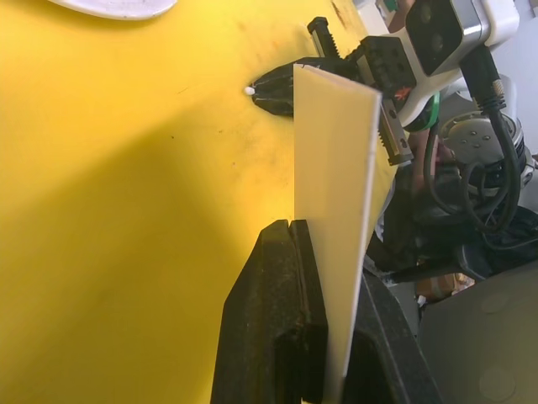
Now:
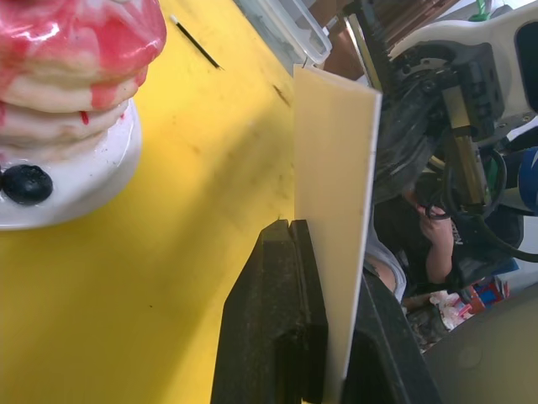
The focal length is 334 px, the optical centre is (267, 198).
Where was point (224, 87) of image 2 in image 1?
out of view
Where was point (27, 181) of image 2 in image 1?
out of view
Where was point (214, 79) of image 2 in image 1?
out of view
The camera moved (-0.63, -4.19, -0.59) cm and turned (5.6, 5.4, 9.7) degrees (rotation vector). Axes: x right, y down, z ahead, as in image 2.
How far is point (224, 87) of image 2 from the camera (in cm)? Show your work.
In image 1: out of view, so can't triangulate
Depth by eye: about 26.0 cm
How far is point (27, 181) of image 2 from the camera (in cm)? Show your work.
In image 1: out of view, so can't triangulate
Depth by eye: about 10.0 cm
